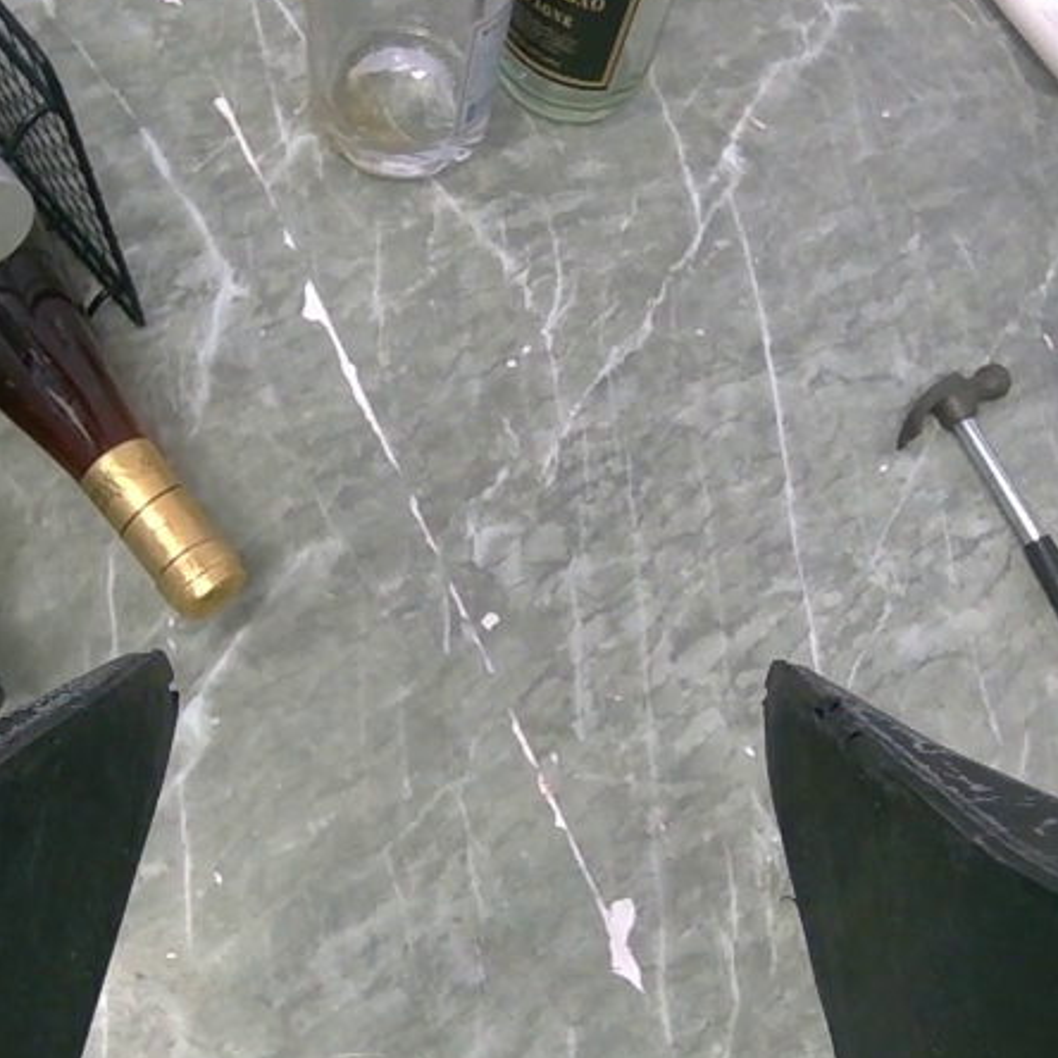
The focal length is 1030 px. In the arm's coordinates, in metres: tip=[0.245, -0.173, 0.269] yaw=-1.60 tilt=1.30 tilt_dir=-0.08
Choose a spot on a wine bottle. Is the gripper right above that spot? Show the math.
Wine bottle: at (1, 322)
Going straight down, the gripper lands at: (369, 878)
Offset right in the picture ≈ -0.146 m
Offset up in the picture ≈ 0.181 m
Picture right, in the arm's axes = (cos(yaw), sin(yaw)) = (cos(-1.60), sin(-1.60)) = (-0.029, -1.000)
Picture up, in the arm's axes = (-sin(yaw), cos(yaw)) = (1.000, -0.029)
Move = offset right × picture right + offset up × picture up = -0.146 × (-0.029, -1.000) + 0.181 × (1.000, -0.029) = (0.185, 0.141) m
Target = tip + move = (0.245, -0.173) + (0.185, 0.141) = (0.430, -0.032) m
Length of the move = √(0.185² + 0.141²) = 0.233 m
Lined up (within 0.02 m)? 0.233 ≥ 0.02, so no
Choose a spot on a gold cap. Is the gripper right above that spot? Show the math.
Gold cap: at (134, 489)
Going straight down, the gripper lands at: (369, 878)
Offset right in the picture ≈ -0.093 m
Offset up in the picture ≈ 0.122 m
Picture right, in the arm's axes = (cos(yaw), sin(yaw)) = (cos(-1.60), sin(-1.60)) = (-0.029, -1.000)
Picture up, in the arm's axes = (-sin(yaw), cos(yaw)) = (1.000, -0.029)
Move = offset right × picture right + offset up × picture up = -0.093 × (-0.029, -1.000) + 0.122 × (1.000, -0.029) = (0.125, 0.089) m
Target = tip + move = (0.245, -0.173) + (0.125, 0.089) = (0.370, -0.084) m
Length of the move = √(0.125² + 0.089²) = 0.153 m
Lined up (within 0.02 m)? 0.153 ≥ 0.02, so no
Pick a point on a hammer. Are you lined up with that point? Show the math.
Hammer: at (954, 394)
Going straight down, the gripper lands at: (369, 878)
Offset right in the picture ≈ 0.258 m
Offset up in the picture ≈ 0.222 m
Picture right, in the arm's axes = (cos(yaw), sin(yaw)) = (cos(-1.60), sin(-1.60)) = (-0.029, -1.000)
Picture up, in the arm's axes = (-sin(yaw), cos(yaw)) = (1.000, -0.029)
Move = offset right × picture right + offset up × picture up = 0.258 × (-0.029, -1.000) + 0.222 × (1.000, -0.029) = (0.215, -0.264) m
Target = tip + move = (0.245, -0.173) + (0.215, -0.264) = (0.460, -0.437) m
Length of the move = √(0.215² + (-0.264)²) = 0.340 m
Lined up (within 0.02 m)? 0.340 ≥ 0.02, so no
